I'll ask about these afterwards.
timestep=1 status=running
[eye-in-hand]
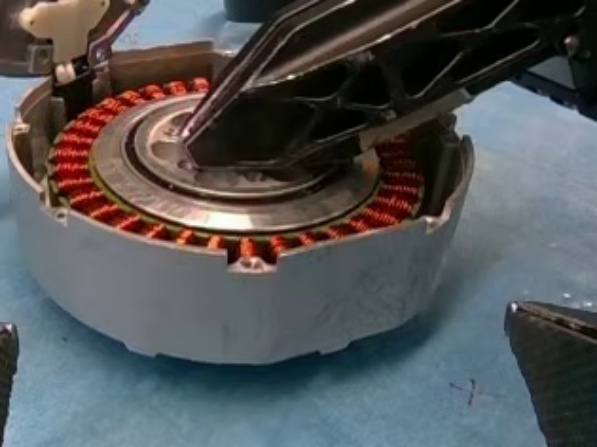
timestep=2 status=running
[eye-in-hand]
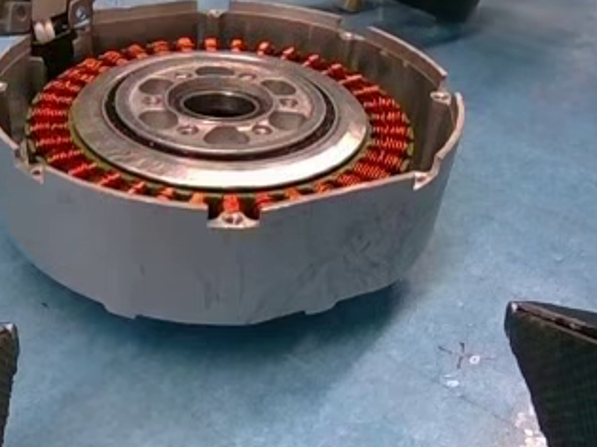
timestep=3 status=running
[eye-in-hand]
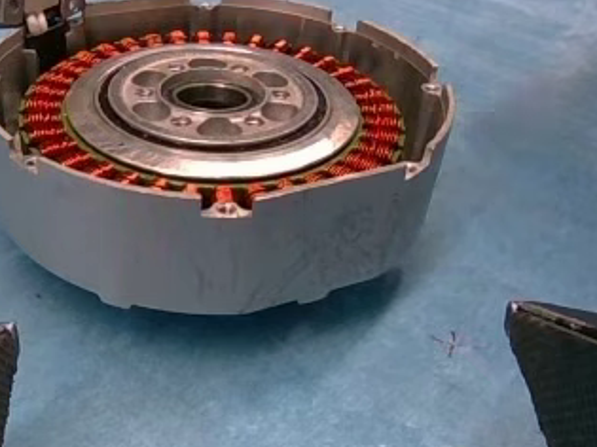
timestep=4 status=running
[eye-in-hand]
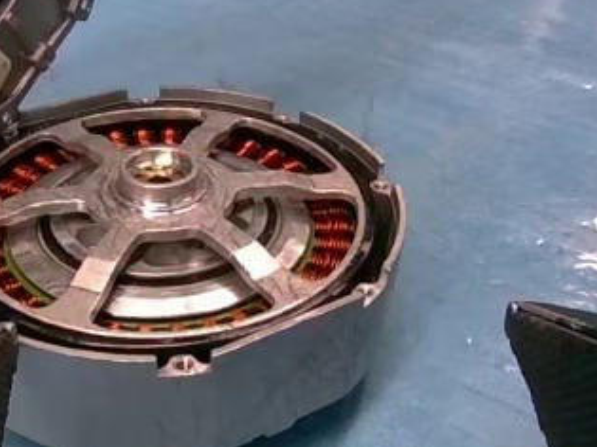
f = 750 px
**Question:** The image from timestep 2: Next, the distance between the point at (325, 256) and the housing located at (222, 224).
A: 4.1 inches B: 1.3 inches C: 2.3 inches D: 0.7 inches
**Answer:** D

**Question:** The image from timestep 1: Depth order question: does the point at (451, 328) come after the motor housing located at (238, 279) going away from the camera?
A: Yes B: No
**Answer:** A

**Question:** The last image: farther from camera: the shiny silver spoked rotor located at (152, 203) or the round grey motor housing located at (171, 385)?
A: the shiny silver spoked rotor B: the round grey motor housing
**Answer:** A

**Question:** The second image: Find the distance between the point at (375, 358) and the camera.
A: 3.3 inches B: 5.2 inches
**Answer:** B

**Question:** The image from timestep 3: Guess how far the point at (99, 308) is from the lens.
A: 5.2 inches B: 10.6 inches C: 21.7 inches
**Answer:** A

